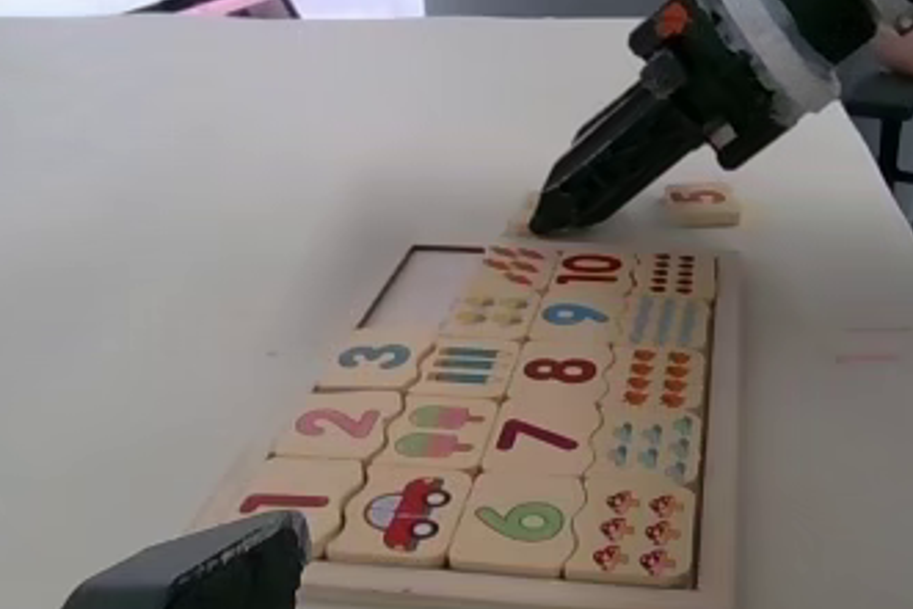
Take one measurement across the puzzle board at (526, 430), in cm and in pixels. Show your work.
Real size ≈ 12.4 cm
Edge pixels: (285, 417), (737, 442)
Size in the image = √((737 − 285)² + (442 − 417)²) = 453 px
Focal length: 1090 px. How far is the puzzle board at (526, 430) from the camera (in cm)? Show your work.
Distance = focal length × real size / size in the image = 1090 × 12.4 / 453 = 29.8 cm
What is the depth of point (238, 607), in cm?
8.2
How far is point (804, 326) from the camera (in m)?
0.36
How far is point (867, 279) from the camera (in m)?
0.39
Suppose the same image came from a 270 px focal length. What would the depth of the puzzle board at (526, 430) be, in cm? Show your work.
Distance = focal length × real size / size in the image = 270 × 12.4 / 453 = 7.4 cm
